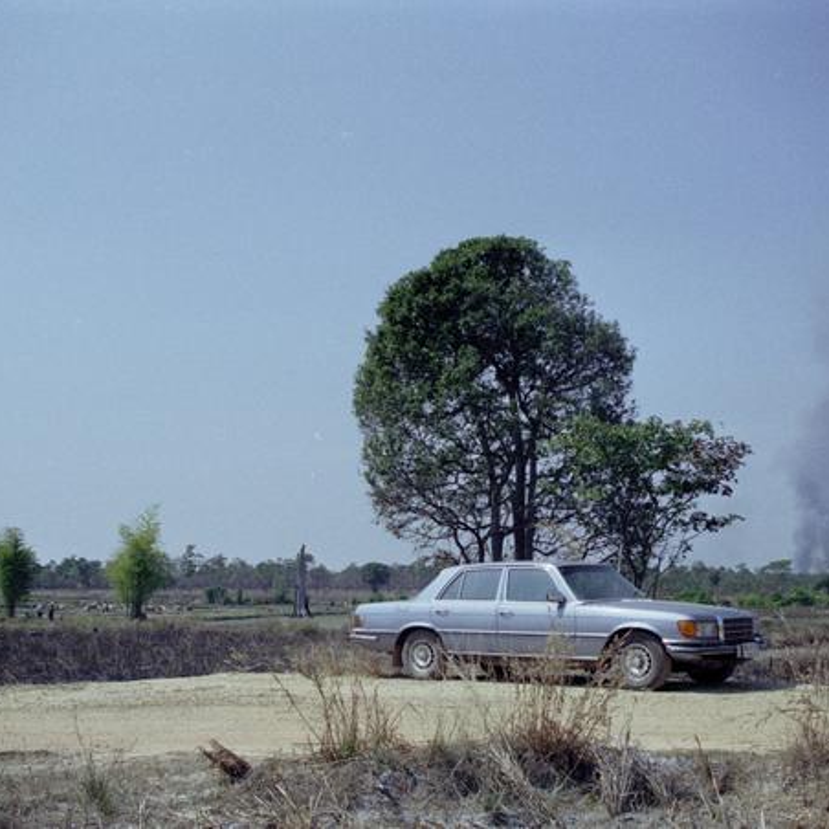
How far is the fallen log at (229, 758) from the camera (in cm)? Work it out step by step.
Edge pixels: (204, 746), (245, 778)
Actual size ≈ 37.0 cm
Apparent size = √((245 - 204)² + (778 - 746)²) = 52 px
Focal length ≈ 1040 px
Depth = focal length × actual size / apparent size = 1040 × 37.0 / 52 = 740.0 cm
